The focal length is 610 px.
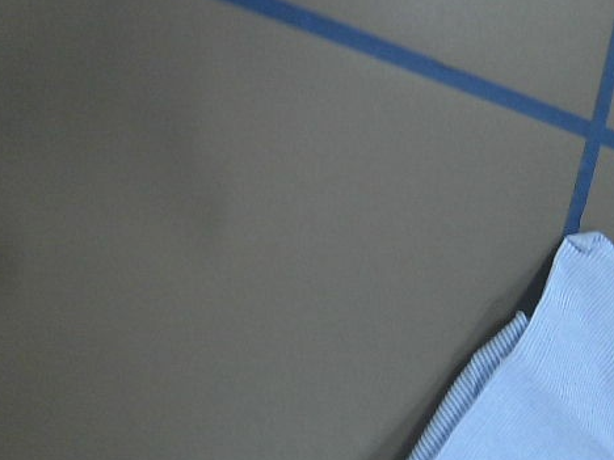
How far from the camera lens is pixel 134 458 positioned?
25.6 centimetres

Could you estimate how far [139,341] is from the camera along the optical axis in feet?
0.843

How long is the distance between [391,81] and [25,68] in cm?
15.4

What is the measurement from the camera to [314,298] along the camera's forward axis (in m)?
0.278

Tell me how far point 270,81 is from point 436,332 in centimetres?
14.2

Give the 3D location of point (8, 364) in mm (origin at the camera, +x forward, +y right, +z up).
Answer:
(243, -117, -53)

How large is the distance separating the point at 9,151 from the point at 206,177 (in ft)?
0.245

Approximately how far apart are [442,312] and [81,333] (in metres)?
0.165

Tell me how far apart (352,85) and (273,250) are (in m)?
0.084

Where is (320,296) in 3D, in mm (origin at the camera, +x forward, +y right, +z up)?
(279, 6, -31)

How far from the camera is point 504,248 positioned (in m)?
0.307

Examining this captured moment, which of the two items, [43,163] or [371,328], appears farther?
[371,328]

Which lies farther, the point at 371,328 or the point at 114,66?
the point at 371,328

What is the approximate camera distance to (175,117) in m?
0.260

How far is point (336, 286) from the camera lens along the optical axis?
0.282 meters

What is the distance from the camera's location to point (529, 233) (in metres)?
0.311

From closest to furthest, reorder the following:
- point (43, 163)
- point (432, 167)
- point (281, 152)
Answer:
point (43, 163) < point (281, 152) < point (432, 167)

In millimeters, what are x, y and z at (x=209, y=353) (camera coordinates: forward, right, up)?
(265, -42, -54)

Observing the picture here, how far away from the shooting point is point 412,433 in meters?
0.292

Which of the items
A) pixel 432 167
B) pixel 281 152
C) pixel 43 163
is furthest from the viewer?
pixel 432 167

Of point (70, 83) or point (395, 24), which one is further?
point (395, 24)

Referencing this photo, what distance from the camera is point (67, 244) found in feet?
0.816

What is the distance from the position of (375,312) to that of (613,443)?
150 millimetres
